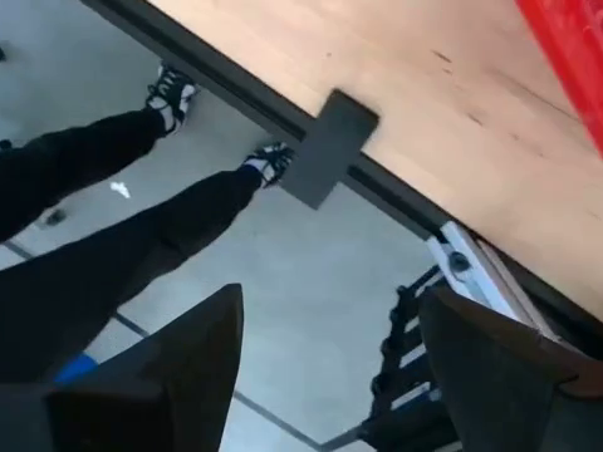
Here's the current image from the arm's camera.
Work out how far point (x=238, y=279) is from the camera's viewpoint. 1440 millimetres.
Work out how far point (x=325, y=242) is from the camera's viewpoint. 1227 millimetres.
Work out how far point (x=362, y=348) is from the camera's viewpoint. 1429 millimetres.
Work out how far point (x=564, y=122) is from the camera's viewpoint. 160 millimetres.
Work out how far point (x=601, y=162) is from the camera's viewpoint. 164 millimetres.
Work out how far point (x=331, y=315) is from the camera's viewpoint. 1386 millimetres.
